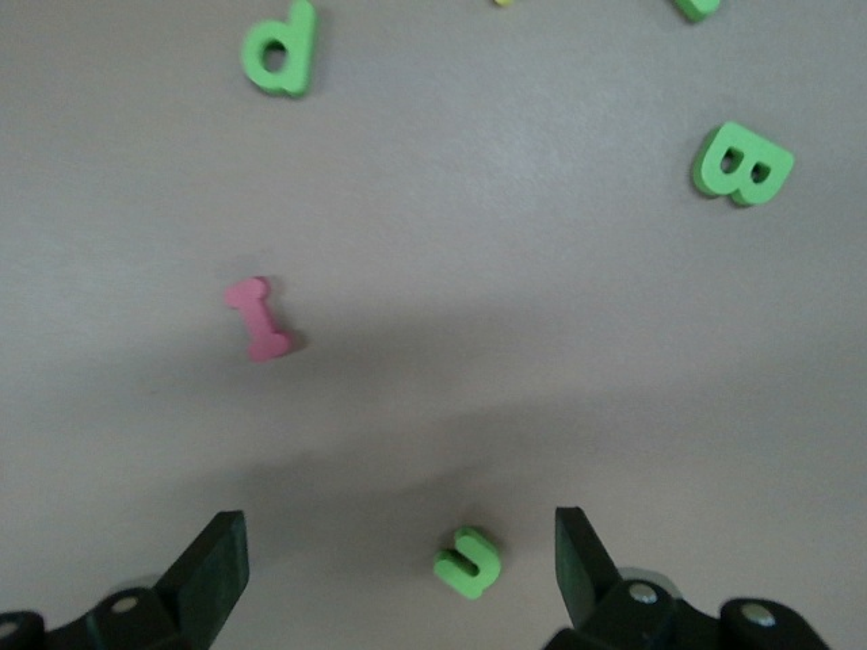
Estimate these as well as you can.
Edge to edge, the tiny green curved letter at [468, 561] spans 1 in.
